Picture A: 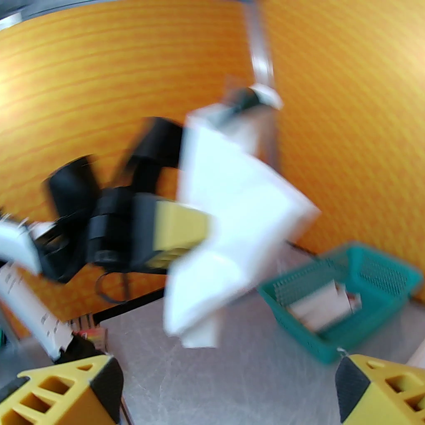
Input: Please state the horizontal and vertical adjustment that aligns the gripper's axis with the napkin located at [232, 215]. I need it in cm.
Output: 0.3 to the right and 1.2 up
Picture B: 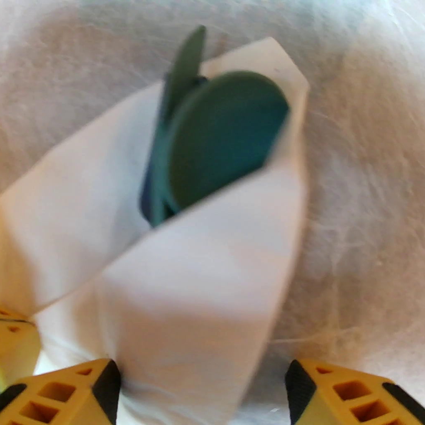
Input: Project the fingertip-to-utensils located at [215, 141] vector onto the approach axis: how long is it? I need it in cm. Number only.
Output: 1.8
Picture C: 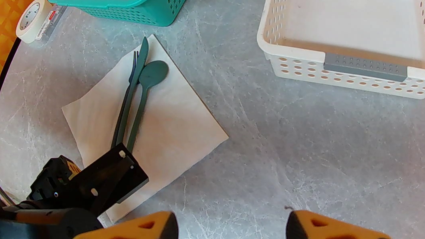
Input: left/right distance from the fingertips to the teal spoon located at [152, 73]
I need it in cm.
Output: 10.1 to the left
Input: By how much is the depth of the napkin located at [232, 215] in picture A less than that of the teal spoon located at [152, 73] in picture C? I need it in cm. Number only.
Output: 18.0
